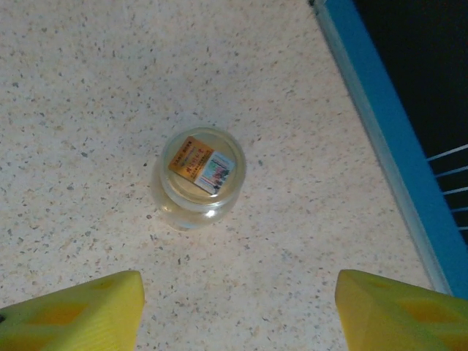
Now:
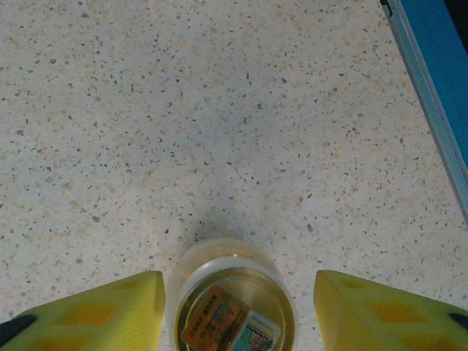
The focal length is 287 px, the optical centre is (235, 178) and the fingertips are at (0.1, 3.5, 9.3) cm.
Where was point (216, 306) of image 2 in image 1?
[191, 147]
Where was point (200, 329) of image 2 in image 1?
[181, 161]
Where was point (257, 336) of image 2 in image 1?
[218, 166]
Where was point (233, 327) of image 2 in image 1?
[203, 160]
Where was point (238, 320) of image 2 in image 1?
[206, 156]
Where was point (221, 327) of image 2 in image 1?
[195, 160]
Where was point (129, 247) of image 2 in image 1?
[114, 177]
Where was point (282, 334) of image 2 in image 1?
[235, 166]
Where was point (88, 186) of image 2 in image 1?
[77, 129]
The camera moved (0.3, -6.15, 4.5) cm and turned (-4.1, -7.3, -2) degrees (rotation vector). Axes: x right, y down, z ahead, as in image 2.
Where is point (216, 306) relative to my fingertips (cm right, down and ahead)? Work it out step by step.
Match in image 1: (191, 147)
Lens distortion: small
With the camera's turn undone = (191, 147) rotated by (4.1, 7.3, 2) degrees = (229, 126)
Parallax in y = 126 - 306 = -180 px
Pixels from centre = 126 - 178 = -52 px
Depth = (focal length · move down - pixels from centre · move ahead) / parallax = (287 · (-6.15) - (-52) · 4.5) / (-180) = (-1765.05 - (-234)) / (-180) = -1531.05 / (-180) = 8.5 cm
Right of the camera = (x - centre x) · depth / focal length = (216 - 235) · 8.5 / 287 = -0.6 cm
Down from the camera = (y - centre y) · depth / focal length = (306 - 178) · 8.5 / 287 = 3.8 cm
Offset = (right, down, depth) - fingertips = (-0.6, 3.8, 8.5) - (0.1, 3.5, 9.3) = (-0.7, 0.3, -0.8) cm
Between the fingers? yes
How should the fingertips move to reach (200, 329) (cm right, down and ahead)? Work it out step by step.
Match in image 1: (181, 161)
Lens distortion: small
With the camera's turn undone = (181, 161) rotated by (4.1, 7.3, 2) degrees = (219, 139)
Parallax in y = 139 - 329 = -190 px
Pixels from centre = 139 - 178 = -39 px
Depth = (focal length · move down - pixels from centre · move ahead) / parallax = (287 · (-6.15) - (-39) · 4.5) / (-190) = (-1765.05 - (-175.5)) / (-190) = -1589.55 / (-190) = 8.4 cm
Right of the camera = (x - centre x) · depth / focal length = (200 - 235) · 8.4 / 287 = -1.0 cm
Down from the camera = (y - centre y) · depth / focal length = (329 - 178) · 8.4 / 287 = 4.4 cm
Offset = (right, down, depth) - fingertips = (-1.0, 4.4, 8.4) - (0.1, 3.5, 9.3) = (-1.1, 0.9, -0.9) cm
Between the fingers? yes
